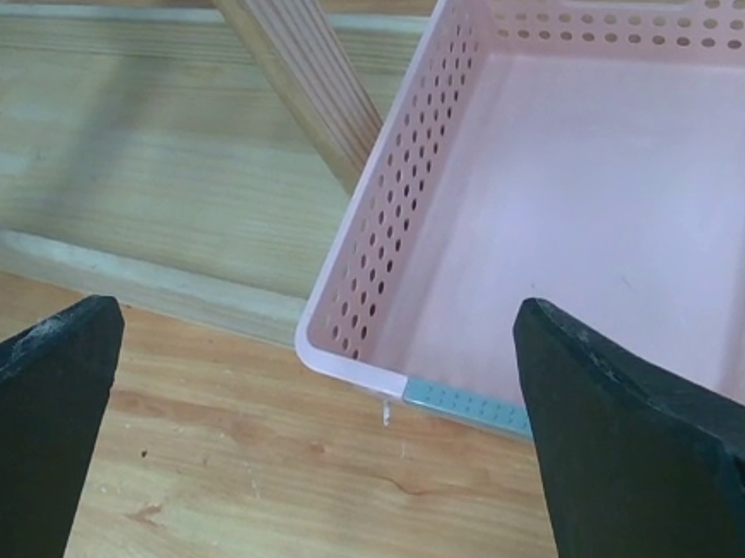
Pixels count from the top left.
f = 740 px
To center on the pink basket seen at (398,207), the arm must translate right.
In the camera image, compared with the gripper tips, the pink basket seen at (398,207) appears higher.
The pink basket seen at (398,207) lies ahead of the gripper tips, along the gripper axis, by 21.2 cm.
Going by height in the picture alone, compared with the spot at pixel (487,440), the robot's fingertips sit higher.
